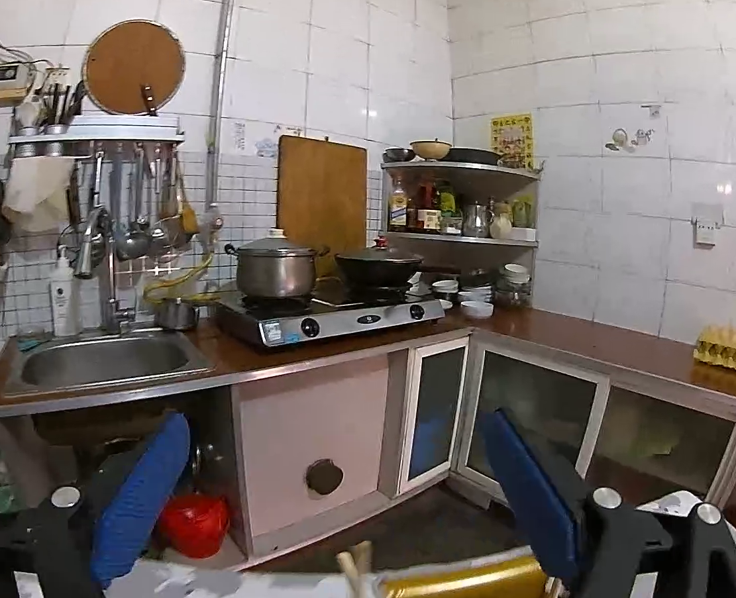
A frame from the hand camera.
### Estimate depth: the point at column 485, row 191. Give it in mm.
1850 millimeters

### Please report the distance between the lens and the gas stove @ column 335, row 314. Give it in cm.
114.2 centimeters

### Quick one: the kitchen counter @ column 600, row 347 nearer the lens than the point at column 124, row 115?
Nope

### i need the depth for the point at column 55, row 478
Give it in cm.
96.9 centimeters

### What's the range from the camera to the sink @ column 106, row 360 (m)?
0.869 meters

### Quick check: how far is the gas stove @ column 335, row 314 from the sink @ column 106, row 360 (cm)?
63.4 centimeters

